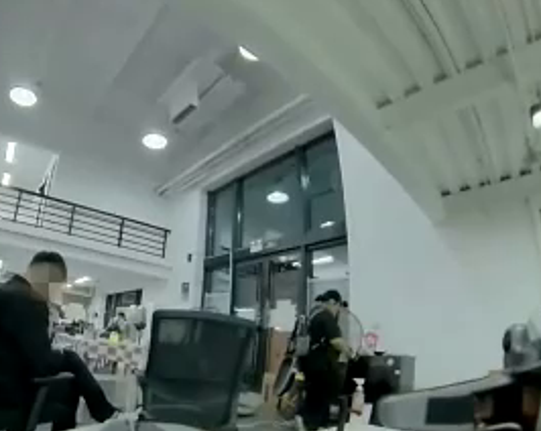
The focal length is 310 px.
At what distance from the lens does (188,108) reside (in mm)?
5259

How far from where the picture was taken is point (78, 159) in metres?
6.334

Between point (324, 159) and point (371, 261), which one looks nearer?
point (371, 261)

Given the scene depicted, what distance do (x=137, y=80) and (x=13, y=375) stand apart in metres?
5.728

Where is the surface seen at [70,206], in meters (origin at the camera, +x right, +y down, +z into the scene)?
(-4.173, -0.344, 5.661)

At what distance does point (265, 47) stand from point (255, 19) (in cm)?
18.7

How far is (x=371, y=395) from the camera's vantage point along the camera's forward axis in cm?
305.1

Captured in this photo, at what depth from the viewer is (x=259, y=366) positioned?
482.0 centimetres

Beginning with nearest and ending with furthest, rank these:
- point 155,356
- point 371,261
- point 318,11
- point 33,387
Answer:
1. point 33,387
2. point 155,356
3. point 318,11
4. point 371,261

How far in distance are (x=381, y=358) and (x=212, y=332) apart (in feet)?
8.045

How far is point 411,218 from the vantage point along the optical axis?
4088 mm

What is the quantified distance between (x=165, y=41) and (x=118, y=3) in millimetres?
990

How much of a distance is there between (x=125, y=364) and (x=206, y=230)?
15.693 ft

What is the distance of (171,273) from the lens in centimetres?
679.6

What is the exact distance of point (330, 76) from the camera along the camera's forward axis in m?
1.963

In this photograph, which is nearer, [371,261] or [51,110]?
[371,261]

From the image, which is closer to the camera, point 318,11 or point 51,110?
point 318,11

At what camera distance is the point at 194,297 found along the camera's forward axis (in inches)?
241.67

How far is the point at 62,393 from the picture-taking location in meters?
1.030

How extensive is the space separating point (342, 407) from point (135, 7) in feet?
17.994

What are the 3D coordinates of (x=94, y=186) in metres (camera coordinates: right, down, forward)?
(-3.897, -0.818, 6.299)

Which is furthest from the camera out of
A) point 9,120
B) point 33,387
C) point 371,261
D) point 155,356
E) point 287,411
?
point 9,120

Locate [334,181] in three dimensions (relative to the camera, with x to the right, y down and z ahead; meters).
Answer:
(1.065, -0.557, 5.535)
